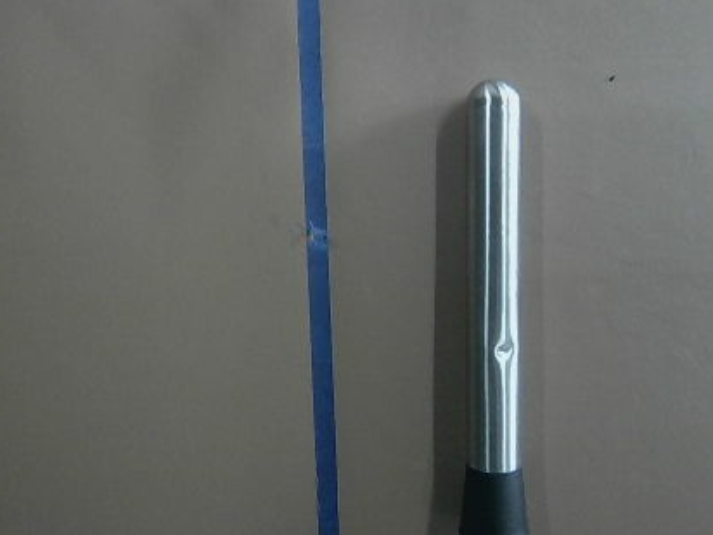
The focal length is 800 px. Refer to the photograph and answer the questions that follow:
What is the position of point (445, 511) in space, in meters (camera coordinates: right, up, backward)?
(0.042, -0.116, -0.389)

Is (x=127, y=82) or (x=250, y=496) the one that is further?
(x=250, y=496)

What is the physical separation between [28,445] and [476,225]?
0.761ft

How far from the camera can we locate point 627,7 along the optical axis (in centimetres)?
35.4

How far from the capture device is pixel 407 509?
0.389 m

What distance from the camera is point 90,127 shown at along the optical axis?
0.362 meters

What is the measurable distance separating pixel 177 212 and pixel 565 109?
18.3 cm

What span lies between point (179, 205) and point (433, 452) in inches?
6.52

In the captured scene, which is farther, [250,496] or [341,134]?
[250,496]

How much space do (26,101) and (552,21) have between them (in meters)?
0.239

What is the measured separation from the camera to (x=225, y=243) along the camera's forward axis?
0.370 m

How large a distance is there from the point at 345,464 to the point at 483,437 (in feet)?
0.223

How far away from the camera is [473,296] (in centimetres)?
36.3

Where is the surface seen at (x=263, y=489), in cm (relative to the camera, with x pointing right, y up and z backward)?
(-4.4, -10.4, -38.7)

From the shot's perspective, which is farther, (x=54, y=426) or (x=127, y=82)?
(x=54, y=426)

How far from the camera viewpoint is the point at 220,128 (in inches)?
14.28

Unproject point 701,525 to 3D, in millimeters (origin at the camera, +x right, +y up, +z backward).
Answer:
(166, -124, -391)

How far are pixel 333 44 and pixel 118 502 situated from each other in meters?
0.236

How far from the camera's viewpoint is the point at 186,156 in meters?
0.364

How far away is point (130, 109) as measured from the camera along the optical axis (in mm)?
361

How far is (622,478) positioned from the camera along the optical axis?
0.387 m
